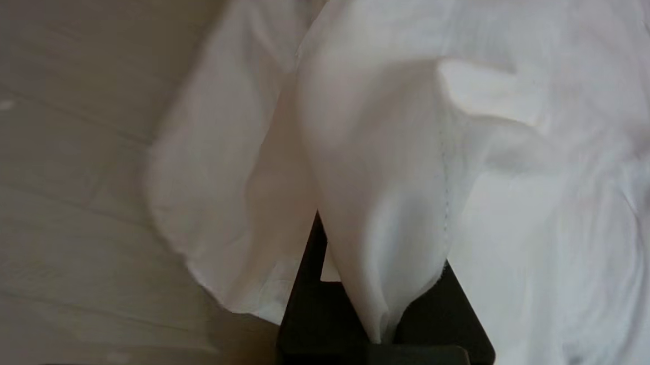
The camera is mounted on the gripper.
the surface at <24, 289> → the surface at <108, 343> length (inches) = 7.4
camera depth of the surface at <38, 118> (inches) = 31.7
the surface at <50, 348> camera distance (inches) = 27.3
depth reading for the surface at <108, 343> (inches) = 28.8
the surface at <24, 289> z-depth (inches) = 27.5
